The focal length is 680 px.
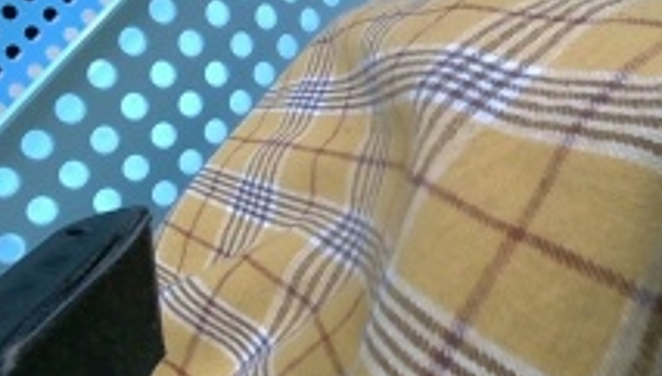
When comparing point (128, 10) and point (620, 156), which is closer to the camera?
point (620, 156)

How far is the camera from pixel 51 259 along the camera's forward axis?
8.4cm

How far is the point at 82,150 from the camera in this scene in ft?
0.746

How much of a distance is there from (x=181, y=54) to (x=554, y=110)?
18.9 centimetres

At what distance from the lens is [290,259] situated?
142 mm

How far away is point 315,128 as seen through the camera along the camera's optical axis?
165mm

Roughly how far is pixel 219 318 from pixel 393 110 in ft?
0.211

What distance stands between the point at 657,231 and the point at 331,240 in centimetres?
8.5

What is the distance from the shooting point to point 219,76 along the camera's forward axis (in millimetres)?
255

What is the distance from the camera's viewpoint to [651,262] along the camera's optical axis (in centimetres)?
5.9

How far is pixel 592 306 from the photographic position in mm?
60

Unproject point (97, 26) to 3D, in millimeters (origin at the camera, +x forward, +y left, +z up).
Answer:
(216, 72, 51)

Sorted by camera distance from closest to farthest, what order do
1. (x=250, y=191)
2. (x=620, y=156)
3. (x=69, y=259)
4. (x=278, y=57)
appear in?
(x=620, y=156) < (x=69, y=259) < (x=250, y=191) < (x=278, y=57)

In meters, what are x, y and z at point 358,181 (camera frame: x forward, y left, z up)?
(0.139, -0.006, 0.001)

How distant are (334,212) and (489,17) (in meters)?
0.059

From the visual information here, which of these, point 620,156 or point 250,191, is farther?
point 250,191

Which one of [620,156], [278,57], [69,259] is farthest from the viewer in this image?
[278,57]

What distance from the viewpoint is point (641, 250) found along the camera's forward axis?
0.196 ft

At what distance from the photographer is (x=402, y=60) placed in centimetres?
10.9

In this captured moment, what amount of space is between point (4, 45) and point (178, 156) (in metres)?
0.195

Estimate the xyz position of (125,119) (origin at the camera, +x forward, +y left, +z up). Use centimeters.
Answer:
(23.4, 6.9, 2.3)

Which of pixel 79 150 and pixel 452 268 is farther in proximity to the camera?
pixel 79 150

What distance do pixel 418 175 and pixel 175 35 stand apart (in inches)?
6.93
